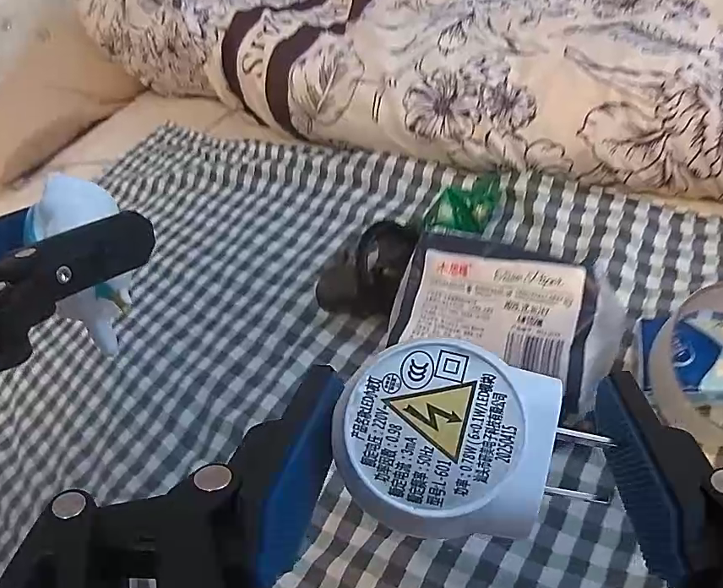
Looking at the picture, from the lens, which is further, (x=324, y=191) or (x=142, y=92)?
(x=142, y=92)

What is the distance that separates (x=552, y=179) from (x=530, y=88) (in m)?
0.08

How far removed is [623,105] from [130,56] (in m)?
0.79

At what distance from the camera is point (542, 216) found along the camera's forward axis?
1.165 ft

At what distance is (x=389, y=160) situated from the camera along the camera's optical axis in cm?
45.5

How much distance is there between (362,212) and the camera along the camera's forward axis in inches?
17.12

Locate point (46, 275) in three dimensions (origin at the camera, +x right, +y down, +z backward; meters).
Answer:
(-0.094, -0.003, -0.134)

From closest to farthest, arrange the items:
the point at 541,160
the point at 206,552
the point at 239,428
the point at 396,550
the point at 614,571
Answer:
the point at 206,552
the point at 614,571
the point at 396,550
the point at 239,428
the point at 541,160

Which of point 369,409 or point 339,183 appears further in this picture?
point 339,183

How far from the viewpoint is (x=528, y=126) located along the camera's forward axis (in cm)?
37.4

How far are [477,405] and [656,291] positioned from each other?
25.3 centimetres

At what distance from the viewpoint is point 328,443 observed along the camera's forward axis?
4.11 inches

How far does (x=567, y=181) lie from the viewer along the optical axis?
362 mm

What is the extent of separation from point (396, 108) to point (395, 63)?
0.06 m

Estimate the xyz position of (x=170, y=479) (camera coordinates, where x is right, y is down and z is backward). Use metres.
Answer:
(-0.124, 0.117, -0.301)

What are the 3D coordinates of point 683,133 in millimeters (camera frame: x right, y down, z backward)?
(227, -114, -309)

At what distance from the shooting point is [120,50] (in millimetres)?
781

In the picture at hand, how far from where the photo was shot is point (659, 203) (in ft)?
1.13

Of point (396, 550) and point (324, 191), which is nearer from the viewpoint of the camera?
point (396, 550)

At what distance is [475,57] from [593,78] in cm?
11.6

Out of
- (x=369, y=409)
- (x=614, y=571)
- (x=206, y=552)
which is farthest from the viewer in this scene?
(x=614, y=571)

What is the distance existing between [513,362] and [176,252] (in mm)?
344

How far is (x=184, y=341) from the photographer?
386mm
